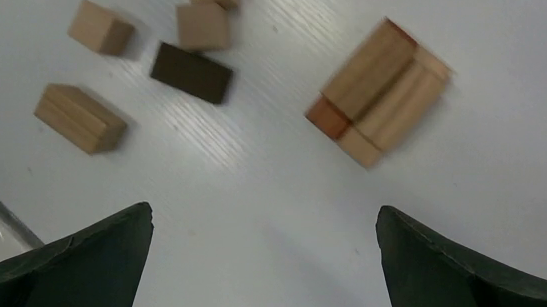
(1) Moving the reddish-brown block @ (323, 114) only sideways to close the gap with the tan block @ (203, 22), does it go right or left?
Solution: Left
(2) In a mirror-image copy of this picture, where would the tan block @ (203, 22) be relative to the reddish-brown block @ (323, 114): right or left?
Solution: Right
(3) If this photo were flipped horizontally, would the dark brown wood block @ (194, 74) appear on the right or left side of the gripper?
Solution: Right
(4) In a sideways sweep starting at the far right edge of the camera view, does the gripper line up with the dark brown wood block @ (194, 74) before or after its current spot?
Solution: After
